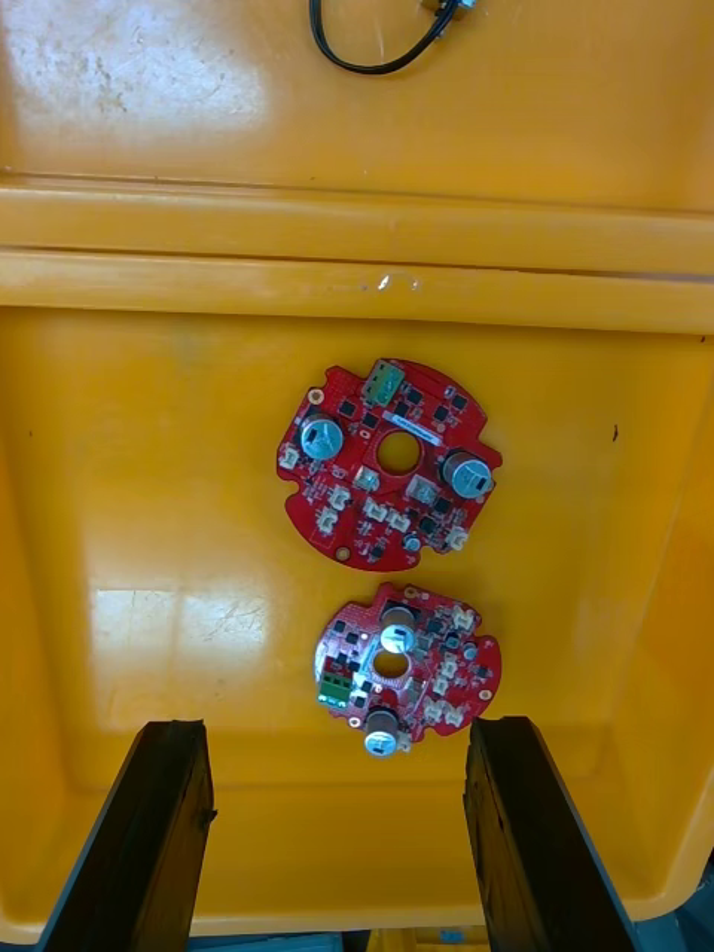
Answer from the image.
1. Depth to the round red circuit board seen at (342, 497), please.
245 mm from the camera.
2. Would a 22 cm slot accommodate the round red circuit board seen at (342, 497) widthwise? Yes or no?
Yes
